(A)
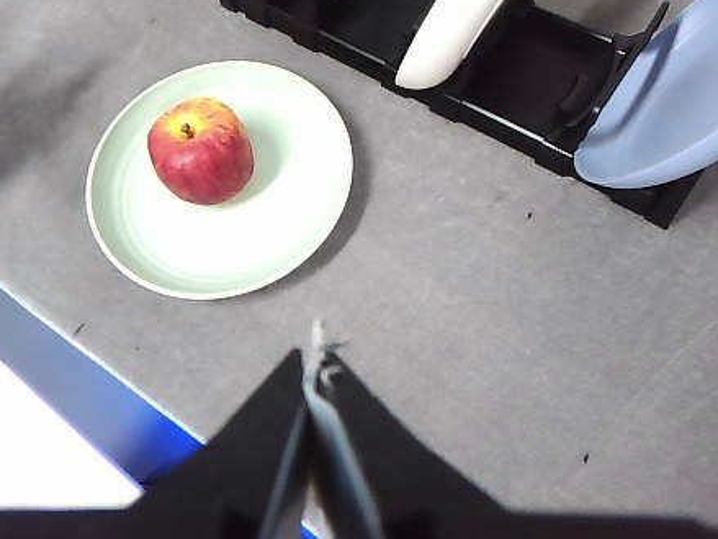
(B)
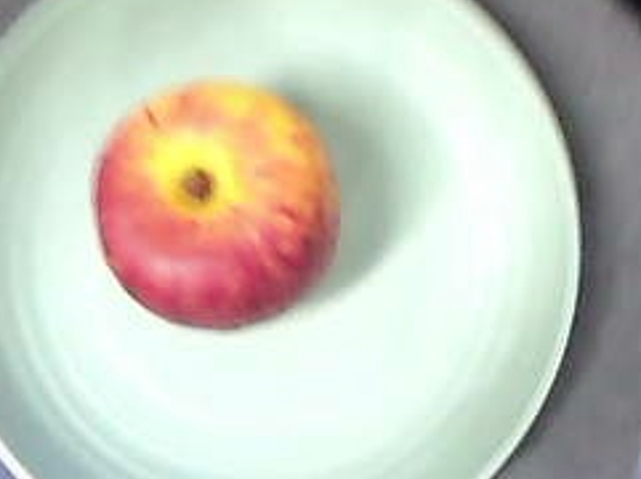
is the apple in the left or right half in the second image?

Left.

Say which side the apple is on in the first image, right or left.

Left.

